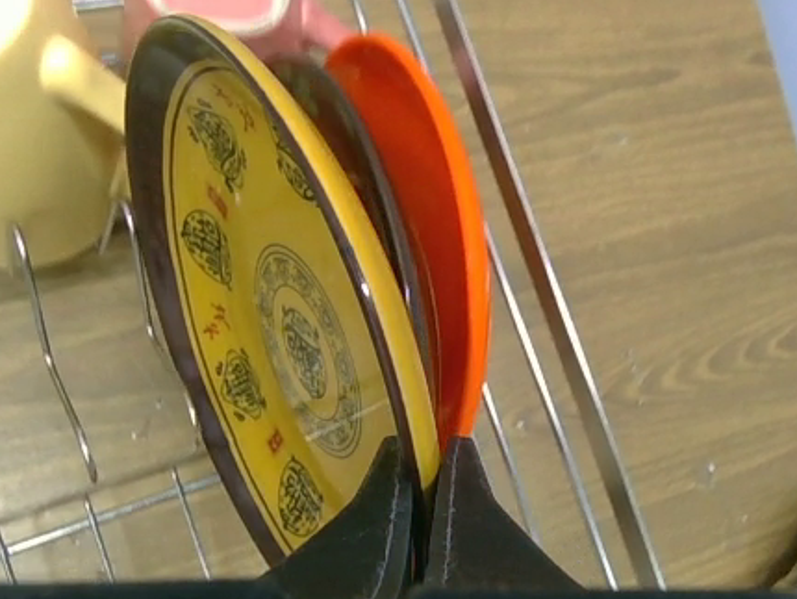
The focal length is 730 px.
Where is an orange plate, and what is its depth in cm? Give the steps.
Location: (403, 106)
Endpoints: (374, 34), (481, 387)
Span in pixels = sqrt((481 - 374)**2 + (387 - 34)**2) = 369 px
Real span ~ 10.3 cm
Depth = focal length * real span / span in pixels = 730 * 10.3 / 369 = 20.4 cm
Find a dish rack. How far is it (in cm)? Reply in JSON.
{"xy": [110, 505], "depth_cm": 28.5}
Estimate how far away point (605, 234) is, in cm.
37.9
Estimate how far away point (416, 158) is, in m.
0.192
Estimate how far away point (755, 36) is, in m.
0.435
